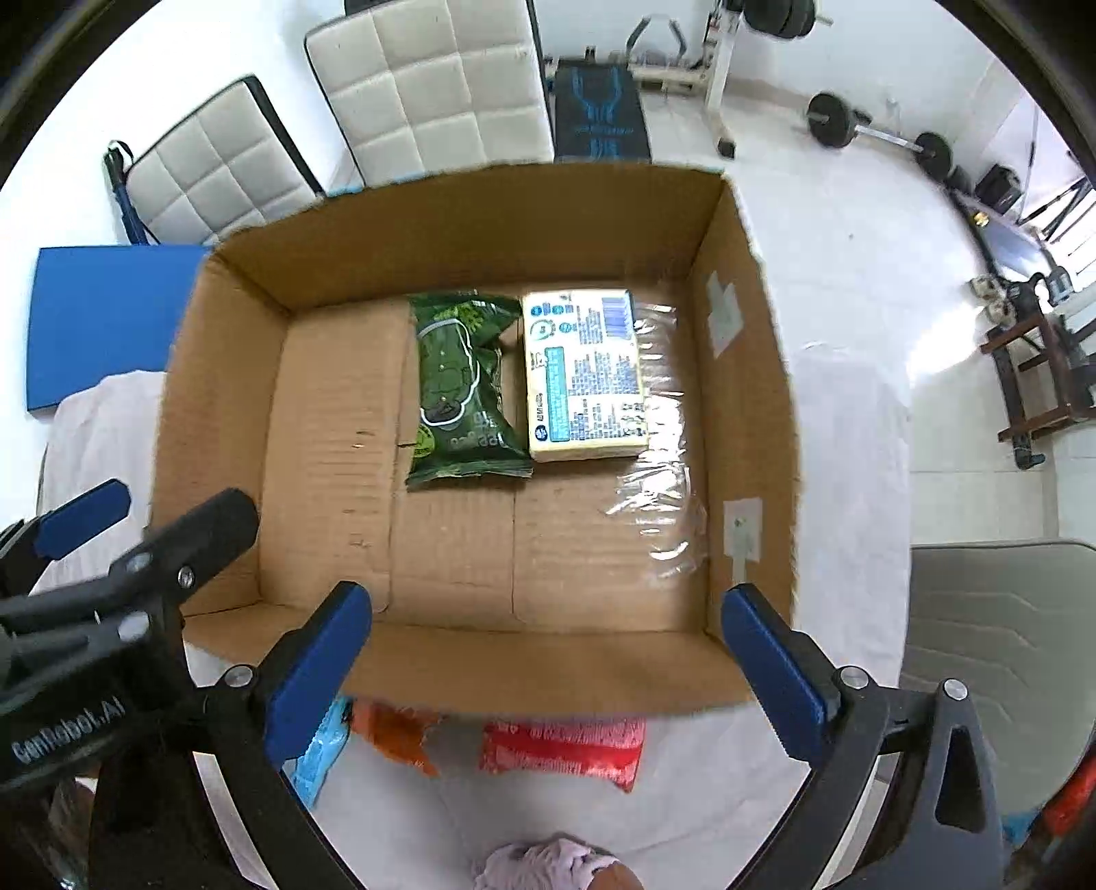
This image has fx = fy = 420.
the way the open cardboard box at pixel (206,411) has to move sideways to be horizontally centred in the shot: right.
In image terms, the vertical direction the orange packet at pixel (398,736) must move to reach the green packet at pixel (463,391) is up.
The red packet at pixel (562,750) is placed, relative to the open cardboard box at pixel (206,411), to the right in this shot.
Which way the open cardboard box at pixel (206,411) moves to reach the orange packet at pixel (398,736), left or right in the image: right.
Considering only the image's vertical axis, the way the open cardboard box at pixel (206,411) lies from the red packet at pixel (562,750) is up.
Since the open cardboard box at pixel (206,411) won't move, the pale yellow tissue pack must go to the left in the image to meet it.
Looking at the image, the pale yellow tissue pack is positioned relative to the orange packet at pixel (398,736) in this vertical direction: up.
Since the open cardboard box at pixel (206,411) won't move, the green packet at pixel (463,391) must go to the left in the image to meet it.
